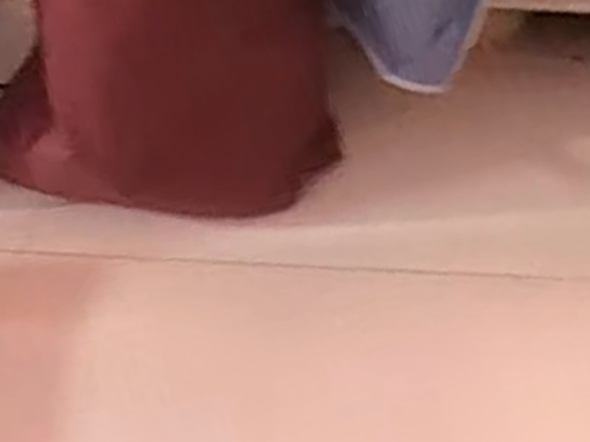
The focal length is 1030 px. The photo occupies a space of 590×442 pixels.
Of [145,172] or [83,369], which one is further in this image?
[145,172]

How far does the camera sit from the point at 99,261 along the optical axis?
119.7cm

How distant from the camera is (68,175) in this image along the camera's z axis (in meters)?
1.262

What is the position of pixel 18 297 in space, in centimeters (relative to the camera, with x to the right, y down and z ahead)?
(-31.8, 8.8, 117.3)

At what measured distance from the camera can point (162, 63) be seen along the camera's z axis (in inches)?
46.95

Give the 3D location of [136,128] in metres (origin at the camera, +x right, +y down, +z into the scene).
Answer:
(-0.199, -0.116, 1.283)

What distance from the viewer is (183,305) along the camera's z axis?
1.175 meters

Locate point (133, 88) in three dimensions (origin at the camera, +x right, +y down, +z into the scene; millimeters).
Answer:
(-196, -162, 1240)

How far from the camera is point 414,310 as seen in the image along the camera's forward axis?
3.802ft

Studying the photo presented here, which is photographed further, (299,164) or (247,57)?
(299,164)

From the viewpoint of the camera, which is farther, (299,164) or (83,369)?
(299,164)

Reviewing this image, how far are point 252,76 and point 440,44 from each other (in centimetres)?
22.5

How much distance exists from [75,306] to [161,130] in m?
0.254

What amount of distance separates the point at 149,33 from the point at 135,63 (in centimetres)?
6.4

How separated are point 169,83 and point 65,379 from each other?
0.366 m

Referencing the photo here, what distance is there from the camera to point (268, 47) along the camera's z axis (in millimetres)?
1179

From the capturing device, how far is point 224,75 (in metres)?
1.198

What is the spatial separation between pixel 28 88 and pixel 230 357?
41.0 cm

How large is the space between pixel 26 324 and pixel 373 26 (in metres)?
0.521

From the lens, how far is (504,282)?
119.3cm

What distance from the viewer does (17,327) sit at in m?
1.152
